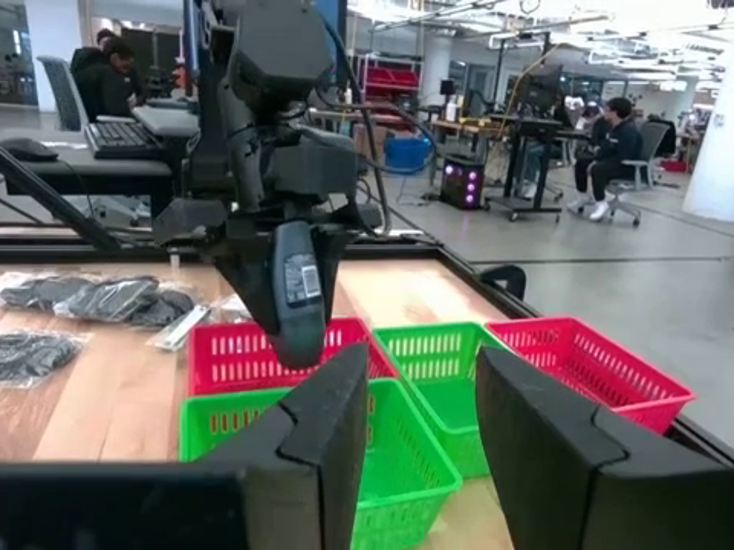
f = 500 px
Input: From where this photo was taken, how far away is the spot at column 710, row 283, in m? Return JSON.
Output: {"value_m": 3.630}
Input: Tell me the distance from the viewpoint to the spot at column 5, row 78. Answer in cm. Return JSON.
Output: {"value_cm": 430.0}
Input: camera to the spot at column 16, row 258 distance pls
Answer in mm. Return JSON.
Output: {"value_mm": 661}
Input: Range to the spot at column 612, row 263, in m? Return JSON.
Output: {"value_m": 3.855}
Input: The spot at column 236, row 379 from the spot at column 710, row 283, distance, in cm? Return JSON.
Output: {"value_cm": 417.3}
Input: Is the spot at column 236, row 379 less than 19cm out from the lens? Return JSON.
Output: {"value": false}
